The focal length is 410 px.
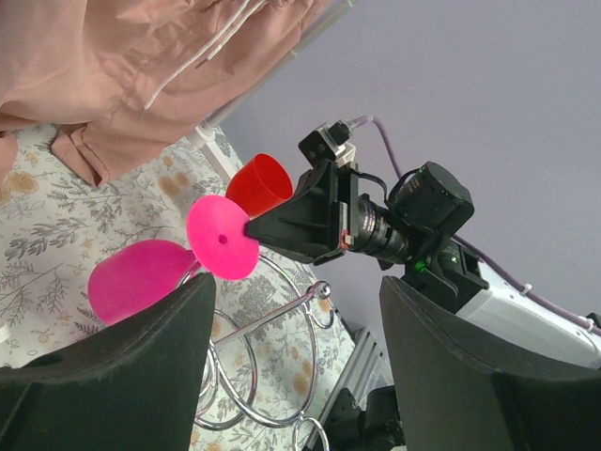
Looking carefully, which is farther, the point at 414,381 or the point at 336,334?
the point at 336,334

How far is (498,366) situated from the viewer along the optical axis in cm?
6.7

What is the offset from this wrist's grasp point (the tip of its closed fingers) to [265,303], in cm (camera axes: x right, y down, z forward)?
(-6.3, 11.9, 57.8)

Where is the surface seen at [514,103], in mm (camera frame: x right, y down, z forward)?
(393, -223, 734)

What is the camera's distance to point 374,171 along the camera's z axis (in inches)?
34.09

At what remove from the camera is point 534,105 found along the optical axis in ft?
2.372

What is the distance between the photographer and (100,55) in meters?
0.413

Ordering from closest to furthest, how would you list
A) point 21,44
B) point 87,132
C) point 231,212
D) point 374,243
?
point 21,44, point 231,212, point 374,243, point 87,132

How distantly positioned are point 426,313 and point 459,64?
0.771 m

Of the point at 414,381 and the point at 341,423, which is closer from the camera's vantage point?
the point at 414,381

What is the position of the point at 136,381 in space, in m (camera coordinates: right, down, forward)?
(-0.032, 0.030, 0.078)

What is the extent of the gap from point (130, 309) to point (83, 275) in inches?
5.79

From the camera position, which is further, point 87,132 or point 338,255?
point 87,132

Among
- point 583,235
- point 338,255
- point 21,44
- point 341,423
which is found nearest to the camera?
point 21,44

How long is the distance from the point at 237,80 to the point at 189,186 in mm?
209

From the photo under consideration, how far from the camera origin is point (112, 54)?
428mm

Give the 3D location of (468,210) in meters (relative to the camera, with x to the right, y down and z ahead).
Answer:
(0.172, -0.015, 0.412)

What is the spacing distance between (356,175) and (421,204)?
0.237 ft

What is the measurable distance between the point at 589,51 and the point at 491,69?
0.150 m

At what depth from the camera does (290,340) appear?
0.735 metres

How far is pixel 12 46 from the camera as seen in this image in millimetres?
275

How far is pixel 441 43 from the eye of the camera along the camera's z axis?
2.463ft

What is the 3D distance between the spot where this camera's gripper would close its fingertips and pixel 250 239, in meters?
0.215

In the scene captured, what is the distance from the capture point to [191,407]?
0.381 ft

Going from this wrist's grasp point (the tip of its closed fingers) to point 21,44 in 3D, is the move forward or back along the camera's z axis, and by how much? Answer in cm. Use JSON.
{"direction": "forward", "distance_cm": 12.6}

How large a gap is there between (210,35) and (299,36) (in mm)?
205

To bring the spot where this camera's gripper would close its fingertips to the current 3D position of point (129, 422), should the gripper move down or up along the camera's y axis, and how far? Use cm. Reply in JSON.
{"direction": "down", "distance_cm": 1.7}
